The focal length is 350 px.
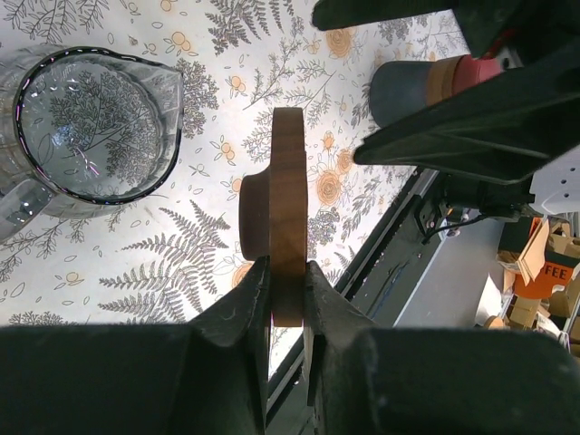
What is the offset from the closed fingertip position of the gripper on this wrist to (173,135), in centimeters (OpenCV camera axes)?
(-6.5, -6.8, 5.1)

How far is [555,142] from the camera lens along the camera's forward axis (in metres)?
0.139

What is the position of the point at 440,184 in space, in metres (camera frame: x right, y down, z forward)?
(0.248, -0.061, 0.585)

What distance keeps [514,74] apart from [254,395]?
0.129 meters

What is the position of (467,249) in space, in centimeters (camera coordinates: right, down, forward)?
(36.0, 5.9, 71.9)

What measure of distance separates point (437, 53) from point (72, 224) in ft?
1.804

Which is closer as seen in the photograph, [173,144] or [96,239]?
[173,144]

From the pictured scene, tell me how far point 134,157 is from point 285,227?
0.671ft

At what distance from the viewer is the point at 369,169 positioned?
1.548ft

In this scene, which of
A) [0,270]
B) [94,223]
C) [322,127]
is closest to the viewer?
[0,270]

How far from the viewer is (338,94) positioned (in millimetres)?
413

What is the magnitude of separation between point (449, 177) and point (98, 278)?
53.6 cm

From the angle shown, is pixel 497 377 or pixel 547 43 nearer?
pixel 497 377

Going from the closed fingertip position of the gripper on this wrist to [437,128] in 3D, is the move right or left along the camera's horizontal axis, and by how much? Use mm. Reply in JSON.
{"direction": "right", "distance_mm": 58}

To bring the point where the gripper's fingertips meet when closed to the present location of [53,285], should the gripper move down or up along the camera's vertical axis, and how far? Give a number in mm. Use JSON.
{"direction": "down", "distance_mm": 27}

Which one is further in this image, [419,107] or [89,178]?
[419,107]

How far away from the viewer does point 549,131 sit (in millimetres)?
140

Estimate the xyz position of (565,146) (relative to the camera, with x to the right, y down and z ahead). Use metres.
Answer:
(0.106, -0.029, 0.135)

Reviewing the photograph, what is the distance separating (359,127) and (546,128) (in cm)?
31.6

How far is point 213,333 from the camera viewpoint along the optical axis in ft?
0.238

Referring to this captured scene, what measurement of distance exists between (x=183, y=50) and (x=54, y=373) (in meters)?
0.307

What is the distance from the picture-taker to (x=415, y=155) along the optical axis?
0.155 m

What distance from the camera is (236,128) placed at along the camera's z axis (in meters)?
0.331

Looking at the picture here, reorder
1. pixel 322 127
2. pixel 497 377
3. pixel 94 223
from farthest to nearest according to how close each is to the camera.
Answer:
pixel 322 127
pixel 94 223
pixel 497 377

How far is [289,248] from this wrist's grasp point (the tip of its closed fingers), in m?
0.032

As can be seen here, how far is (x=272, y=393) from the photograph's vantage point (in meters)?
0.412

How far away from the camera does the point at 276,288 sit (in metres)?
0.124
